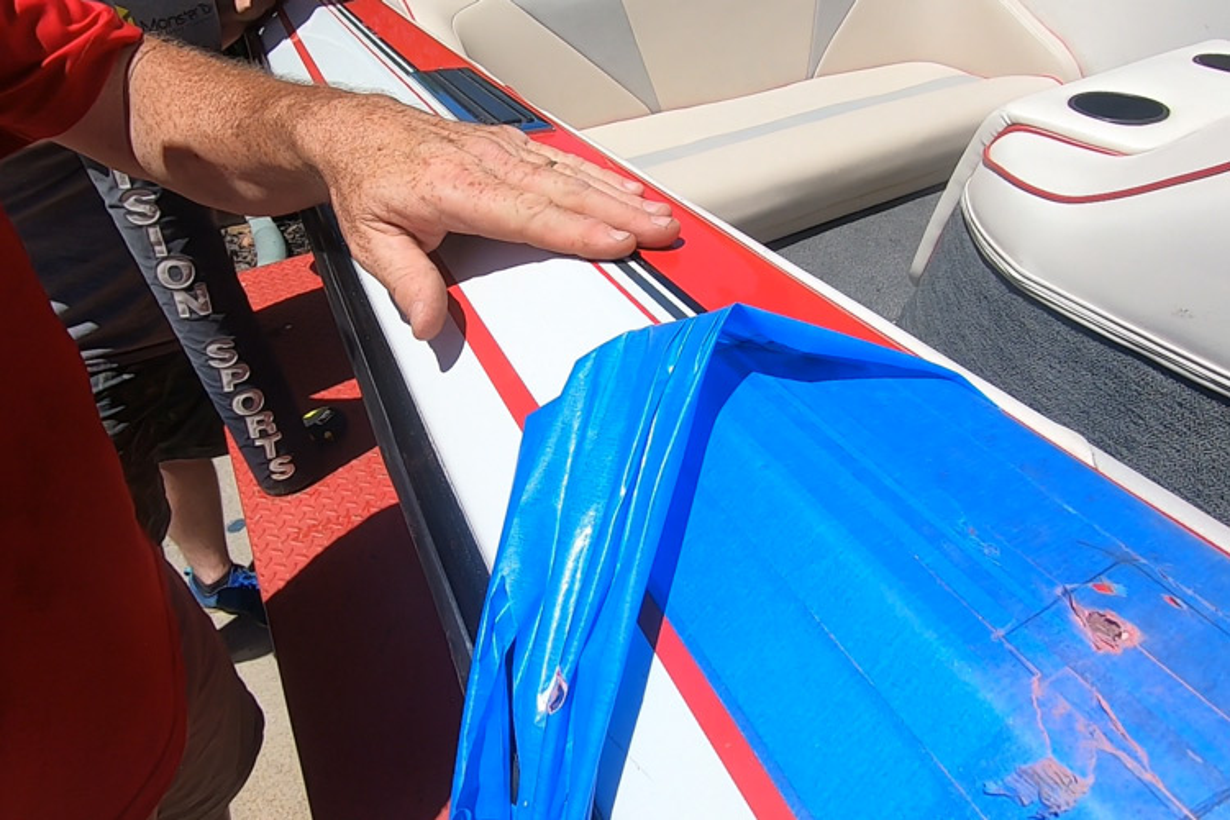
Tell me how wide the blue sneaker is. roughly 0.12 meters
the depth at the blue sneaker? roughly 2.34 meters
